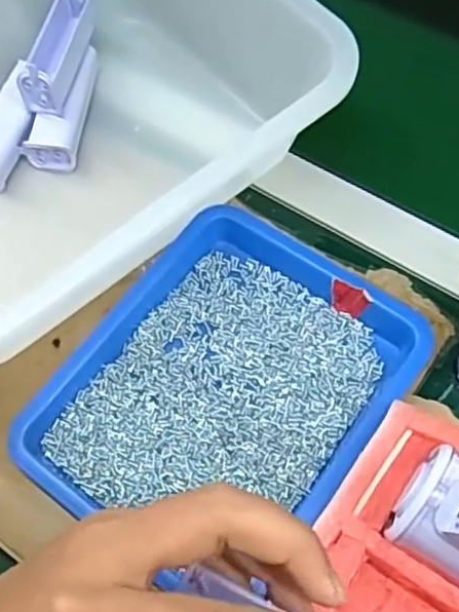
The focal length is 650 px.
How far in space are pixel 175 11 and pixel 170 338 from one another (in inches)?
10.04

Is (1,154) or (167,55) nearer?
(1,154)

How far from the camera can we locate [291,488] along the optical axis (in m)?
0.364

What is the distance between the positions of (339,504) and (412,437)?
5.5 centimetres

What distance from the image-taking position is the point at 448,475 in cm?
31.0

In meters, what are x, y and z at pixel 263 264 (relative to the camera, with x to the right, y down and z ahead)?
(0.023, -0.028, 0.444)

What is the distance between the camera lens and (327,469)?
0.365 metres

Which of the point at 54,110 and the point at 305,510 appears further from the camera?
the point at 54,110

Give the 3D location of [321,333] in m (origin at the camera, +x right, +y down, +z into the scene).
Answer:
(0.059, 0.018, 0.420)

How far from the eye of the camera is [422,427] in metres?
0.350

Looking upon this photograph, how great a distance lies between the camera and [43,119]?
0.477 metres

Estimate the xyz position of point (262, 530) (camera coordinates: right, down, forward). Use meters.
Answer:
(0.010, 0.070, 0.197)

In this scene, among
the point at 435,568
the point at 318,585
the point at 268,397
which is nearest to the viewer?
the point at 318,585

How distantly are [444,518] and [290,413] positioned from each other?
11.3 cm

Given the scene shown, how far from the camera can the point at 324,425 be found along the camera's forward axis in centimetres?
38.5

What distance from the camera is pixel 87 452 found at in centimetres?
38.1

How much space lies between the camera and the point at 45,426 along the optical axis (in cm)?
38.5

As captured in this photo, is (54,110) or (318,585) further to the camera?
(54,110)

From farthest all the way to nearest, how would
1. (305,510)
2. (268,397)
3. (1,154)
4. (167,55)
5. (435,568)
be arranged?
(167,55) → (1,154) → (268,397) → (305,510) → (435,568)

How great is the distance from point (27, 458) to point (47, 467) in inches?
0.53

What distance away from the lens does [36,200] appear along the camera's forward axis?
0.489 metres

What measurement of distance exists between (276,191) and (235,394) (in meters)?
0.163

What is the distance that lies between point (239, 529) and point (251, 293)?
0.253m
